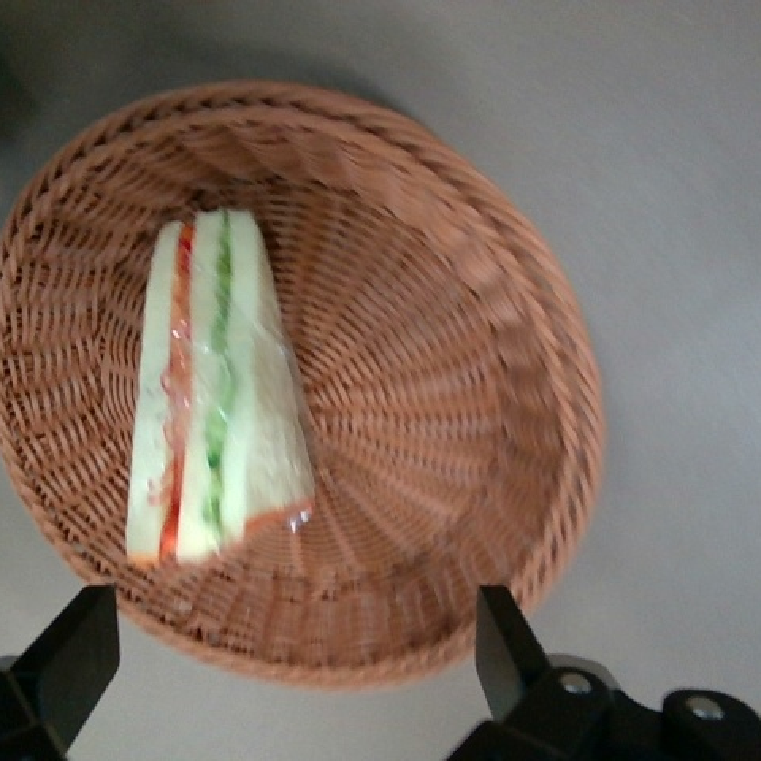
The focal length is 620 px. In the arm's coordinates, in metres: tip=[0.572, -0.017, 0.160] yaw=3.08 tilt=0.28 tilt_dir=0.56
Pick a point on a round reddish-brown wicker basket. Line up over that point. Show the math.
Round reddish-brown wicker basket: pixel (435, 328)
Where the gripper would land: (396, 399)
Offset right in the image ≈ 0.018 m
Offset up in the image ≈ 0.037 m
Image right, in the arm's axes = (cos(yaw), sin(yaw)) = (cos(3.08), sin(3.08)) = (-0.998, 0.062)
Image up, in the arm's axes = (-sin(yaw), cos(yaw)) = (-0.062, -0.998)
Move = offset right × image right + offset up × image up = 0.018 × (-0.998, 0.062) + 0.037 × (-0.062, -0.998) = (-0.020, -0.036) m
New position = tip + move = (0.572, -0.017) + (-0.020, -0.036) = (0.552, -0.053) m
Length of the move = √((-0.020)² + (-0.036)²) = 0.041 m
Lined up before the move (within 0.02 m)? 0.041 ≥ 0.02, so no
